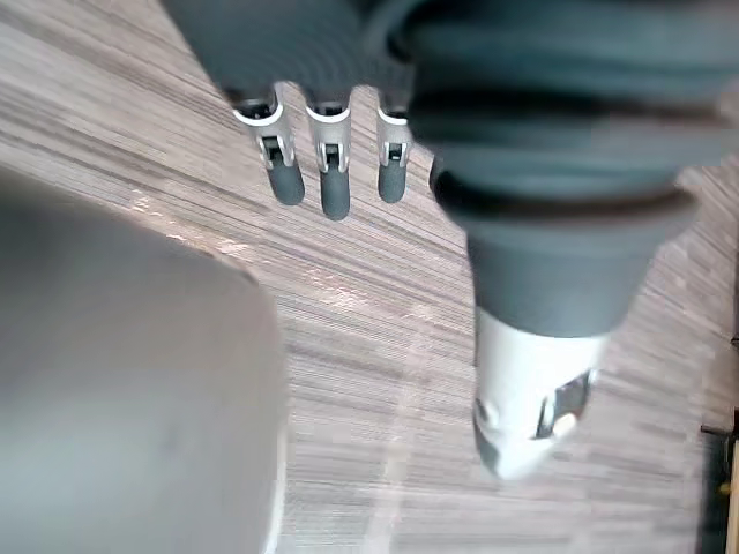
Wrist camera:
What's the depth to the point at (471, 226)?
About 8.2 cm.
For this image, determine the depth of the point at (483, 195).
About 7.6 cm.
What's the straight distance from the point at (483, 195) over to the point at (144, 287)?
About 9.5 cm.
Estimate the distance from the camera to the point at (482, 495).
About 66.4 cm.
